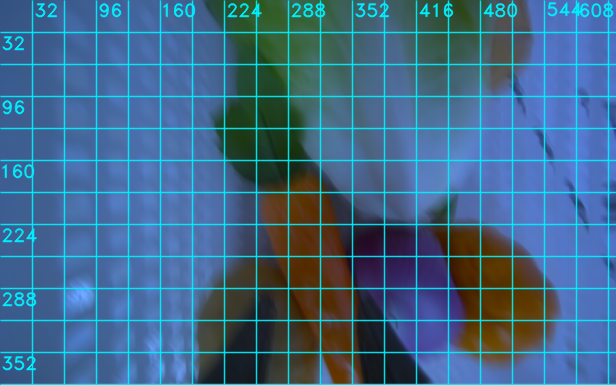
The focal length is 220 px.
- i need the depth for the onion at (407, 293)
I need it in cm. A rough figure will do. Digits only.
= 11
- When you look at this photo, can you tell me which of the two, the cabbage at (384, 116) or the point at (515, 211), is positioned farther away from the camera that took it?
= point at (515, 211)
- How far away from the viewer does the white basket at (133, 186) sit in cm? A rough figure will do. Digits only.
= 7
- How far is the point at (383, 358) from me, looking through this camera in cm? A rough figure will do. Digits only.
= 6
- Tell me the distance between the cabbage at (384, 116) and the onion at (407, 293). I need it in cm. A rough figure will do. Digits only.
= 8
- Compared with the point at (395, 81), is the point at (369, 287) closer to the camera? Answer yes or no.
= No
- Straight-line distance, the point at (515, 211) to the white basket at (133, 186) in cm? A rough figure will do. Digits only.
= 22
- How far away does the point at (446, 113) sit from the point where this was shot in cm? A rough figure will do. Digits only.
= 9
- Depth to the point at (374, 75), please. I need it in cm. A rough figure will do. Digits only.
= 8
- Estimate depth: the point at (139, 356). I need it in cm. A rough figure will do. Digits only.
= 8
